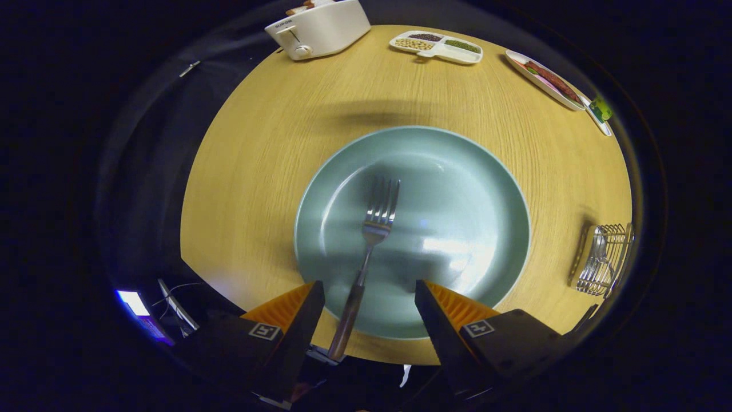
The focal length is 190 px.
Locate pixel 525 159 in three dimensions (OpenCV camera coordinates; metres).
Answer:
(0.174, -0.069, 0.148)

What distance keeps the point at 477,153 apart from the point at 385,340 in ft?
0.785

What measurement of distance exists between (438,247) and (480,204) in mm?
60

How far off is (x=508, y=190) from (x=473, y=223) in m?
0.049

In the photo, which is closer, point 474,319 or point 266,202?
point 474,319

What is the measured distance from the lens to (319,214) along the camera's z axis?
0.566ft

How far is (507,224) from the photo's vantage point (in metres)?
0.139

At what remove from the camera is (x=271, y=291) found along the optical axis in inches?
7.59

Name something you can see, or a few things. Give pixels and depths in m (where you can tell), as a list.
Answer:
- pale green plate (469,189): 0.154 m
- wire cutlery holder (603,260)
- lit screen (134,302)
- metal fork (372,240): 0.168 m
- wooden table (258,171): 0.212 m
- white toaster (317,28)

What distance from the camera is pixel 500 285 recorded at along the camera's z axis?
12.9cm

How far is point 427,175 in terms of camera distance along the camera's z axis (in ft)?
0.538

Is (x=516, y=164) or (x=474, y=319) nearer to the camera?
(x=474, y=319)

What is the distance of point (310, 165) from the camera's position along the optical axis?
0.643 ft

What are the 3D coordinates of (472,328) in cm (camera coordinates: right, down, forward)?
(4.8, 6.3, 6.3)

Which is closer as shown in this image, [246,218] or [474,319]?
[474,319]

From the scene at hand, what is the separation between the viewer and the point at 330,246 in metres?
0.175

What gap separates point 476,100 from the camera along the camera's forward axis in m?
0.166

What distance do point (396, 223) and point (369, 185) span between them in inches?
1.88
